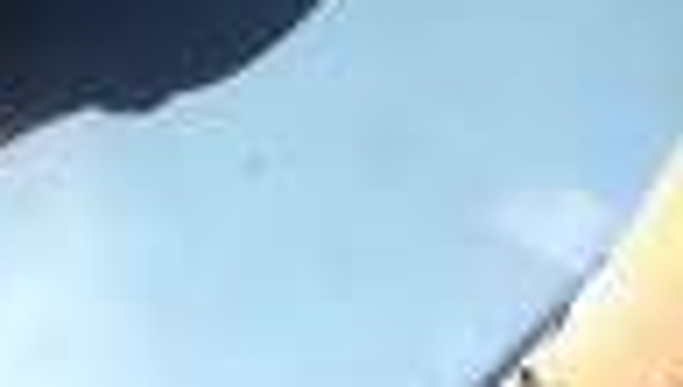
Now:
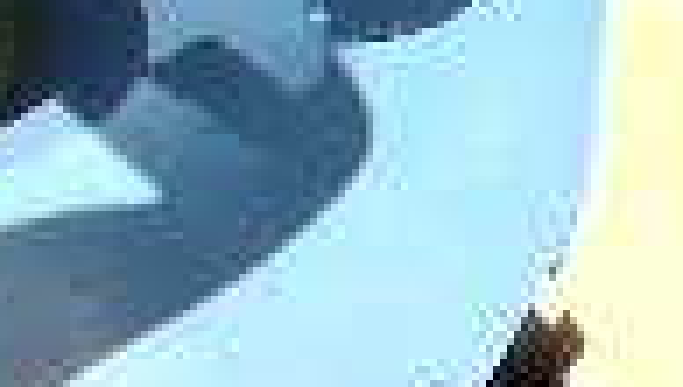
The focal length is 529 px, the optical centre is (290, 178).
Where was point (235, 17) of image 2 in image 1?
out of view
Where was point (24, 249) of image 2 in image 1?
out of view
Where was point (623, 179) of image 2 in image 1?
hidden
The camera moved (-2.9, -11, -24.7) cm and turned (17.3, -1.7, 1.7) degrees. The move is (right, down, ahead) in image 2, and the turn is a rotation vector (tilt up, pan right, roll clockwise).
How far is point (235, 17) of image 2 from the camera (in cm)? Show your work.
In image 1: out of view, so can't triangulate
Estimated depth ≈ 26.8 cm
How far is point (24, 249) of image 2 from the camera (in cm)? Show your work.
In image 1: out of view, so can't triangulate
Estimated depth ≈ 23.4 cm
